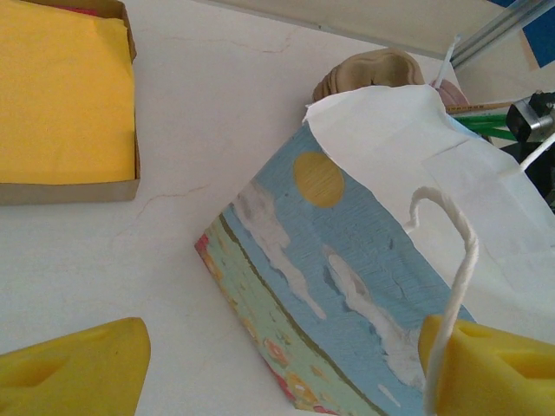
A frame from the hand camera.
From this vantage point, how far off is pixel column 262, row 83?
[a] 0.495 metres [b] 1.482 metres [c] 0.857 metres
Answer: [a] 0.495 metres
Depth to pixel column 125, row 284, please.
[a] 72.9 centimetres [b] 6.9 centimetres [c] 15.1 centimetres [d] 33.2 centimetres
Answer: [d] 33.2 centimetres
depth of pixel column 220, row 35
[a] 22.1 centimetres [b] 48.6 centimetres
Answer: [b] 48.6 centimetres
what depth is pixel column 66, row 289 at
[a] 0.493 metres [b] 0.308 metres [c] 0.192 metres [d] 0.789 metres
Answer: [b] 0.308 metres
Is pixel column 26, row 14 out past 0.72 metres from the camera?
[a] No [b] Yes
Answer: [a] No
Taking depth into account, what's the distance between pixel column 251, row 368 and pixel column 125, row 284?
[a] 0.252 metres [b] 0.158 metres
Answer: [b] 0.158 metres
